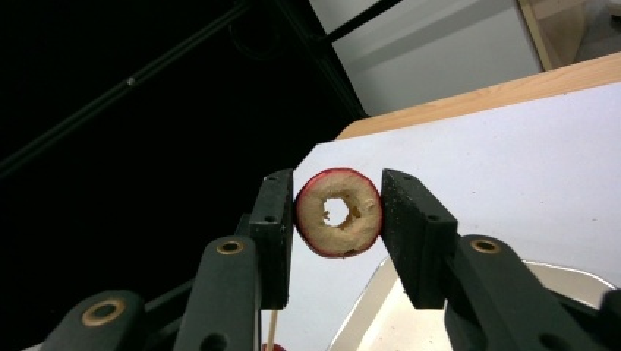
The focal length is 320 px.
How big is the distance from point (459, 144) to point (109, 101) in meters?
1.096

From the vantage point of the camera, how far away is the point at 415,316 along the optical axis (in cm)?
22.1

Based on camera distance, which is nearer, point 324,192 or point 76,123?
point 324,192

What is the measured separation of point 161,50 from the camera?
1141 millimetres

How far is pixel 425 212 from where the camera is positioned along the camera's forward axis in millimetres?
72

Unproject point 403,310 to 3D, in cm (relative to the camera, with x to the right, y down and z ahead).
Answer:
(6.8, 9.9, 23.0)

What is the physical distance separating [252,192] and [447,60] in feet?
3.406

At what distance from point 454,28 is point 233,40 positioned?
0.919m

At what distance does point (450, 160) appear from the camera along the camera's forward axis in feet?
1.105

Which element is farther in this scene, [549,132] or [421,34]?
[421,34]

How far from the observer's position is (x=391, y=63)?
5.175 feet

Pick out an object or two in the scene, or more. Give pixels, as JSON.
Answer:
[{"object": "fruit ring", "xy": [337, 212]}]

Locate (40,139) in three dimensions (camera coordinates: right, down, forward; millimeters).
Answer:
(-808, -106, 946)

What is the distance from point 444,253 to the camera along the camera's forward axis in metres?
0.071

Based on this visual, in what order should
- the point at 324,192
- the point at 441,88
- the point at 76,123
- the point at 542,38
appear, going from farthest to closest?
the point at 441,88 → the point at 542,38 → the point at 76,123 → the point at 324,192

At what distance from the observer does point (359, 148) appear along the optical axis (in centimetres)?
50.1

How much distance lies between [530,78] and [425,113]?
0.140 m

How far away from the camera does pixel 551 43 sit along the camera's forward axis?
120.8 cm
